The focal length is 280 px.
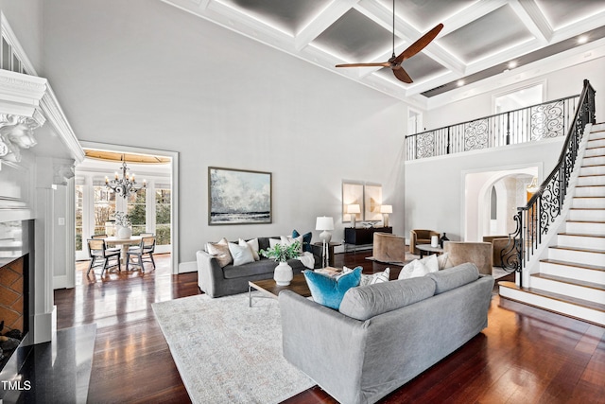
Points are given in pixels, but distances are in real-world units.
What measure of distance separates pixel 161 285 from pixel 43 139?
3.04 m

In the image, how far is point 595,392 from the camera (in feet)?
6.48

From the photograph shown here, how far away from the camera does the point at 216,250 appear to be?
4.13 m

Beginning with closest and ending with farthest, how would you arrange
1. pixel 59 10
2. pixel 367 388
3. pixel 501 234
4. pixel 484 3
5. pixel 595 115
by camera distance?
1. pixel 367 388
2. pixel 59 10
3. pixel 484 3
4. pixel 595 115
5. pixel 501 234

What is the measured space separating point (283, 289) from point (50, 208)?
251 cm

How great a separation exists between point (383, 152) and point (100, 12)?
7211 mm

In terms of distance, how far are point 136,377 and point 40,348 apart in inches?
48.3

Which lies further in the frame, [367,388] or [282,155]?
[282,155]

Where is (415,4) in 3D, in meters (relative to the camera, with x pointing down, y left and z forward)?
(-3.74, -2.14, 5.35)

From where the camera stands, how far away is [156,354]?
249cm

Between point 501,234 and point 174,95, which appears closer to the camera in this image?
point 174,95

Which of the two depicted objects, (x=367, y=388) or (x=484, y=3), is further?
(x=484, y=3)

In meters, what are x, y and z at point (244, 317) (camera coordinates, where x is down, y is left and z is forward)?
(1.33, 0.67, 3.25)

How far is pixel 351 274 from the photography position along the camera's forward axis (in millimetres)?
2105

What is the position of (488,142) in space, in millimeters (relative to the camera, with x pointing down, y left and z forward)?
(-1658, -5170, 7855)

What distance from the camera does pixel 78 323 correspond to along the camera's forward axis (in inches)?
123

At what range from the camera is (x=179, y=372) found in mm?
2217

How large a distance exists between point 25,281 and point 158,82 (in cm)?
373

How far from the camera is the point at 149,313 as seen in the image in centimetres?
340

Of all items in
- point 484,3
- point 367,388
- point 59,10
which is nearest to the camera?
point 367,388

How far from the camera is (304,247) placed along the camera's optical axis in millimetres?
5207

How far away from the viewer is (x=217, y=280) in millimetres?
3898

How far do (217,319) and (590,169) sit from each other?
6.30 m
